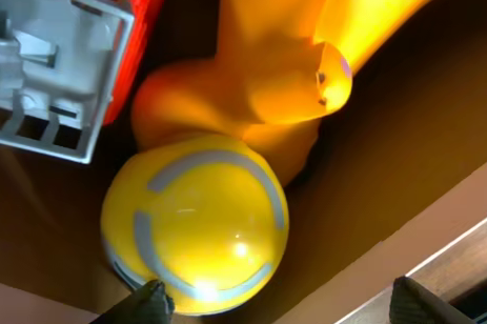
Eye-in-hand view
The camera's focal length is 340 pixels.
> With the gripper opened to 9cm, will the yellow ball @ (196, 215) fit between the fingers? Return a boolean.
true
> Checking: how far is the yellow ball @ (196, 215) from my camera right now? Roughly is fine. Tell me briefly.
I'd estimate 10cm.
